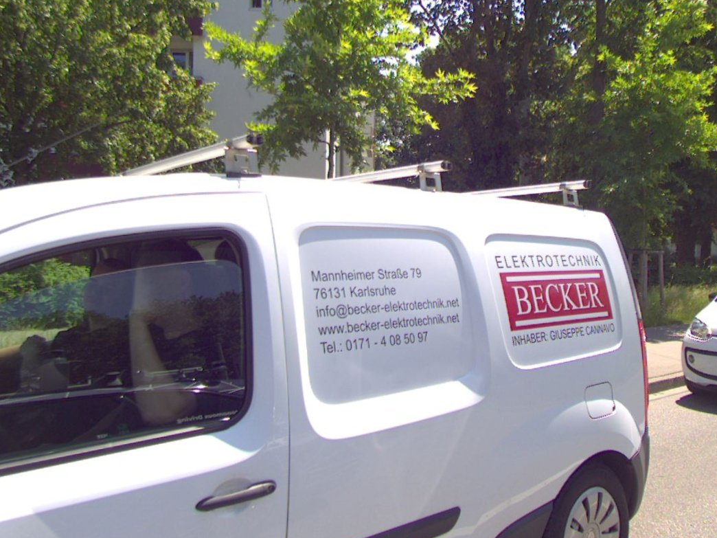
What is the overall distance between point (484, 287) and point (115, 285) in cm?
139

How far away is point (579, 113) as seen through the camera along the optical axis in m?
20.6

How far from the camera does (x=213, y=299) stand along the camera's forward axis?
2.13 meters

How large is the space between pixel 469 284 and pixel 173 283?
3.58 feet

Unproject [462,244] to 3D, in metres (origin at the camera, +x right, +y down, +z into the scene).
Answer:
(0.40, -0.09, 2.64)

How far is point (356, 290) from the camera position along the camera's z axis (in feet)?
7.35

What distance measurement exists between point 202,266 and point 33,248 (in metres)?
0.63

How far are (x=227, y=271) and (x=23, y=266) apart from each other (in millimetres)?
674

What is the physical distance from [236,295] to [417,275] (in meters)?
0.66

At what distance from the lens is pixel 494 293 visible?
104 inches

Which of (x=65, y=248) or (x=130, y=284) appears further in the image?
(x=130, y=284)

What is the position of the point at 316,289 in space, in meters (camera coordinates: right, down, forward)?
(-0.13, 0.06, 2.14)

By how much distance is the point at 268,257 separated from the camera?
2.04 m

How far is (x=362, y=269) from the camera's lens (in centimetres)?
231

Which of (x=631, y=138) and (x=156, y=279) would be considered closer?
(x=156, y=279)

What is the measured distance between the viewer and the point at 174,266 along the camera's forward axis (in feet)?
6.17

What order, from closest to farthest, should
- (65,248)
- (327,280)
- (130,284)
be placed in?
(65,248) → (130,284) → (327,280)

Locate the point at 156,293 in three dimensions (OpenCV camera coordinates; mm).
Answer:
(-533, 62, 1810)

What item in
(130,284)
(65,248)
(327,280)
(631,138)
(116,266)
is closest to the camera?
(116,266)

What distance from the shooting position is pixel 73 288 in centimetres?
176

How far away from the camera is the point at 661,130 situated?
12.5 m

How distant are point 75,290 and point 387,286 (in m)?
1.00

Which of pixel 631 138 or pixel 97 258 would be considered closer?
pixel 97 258
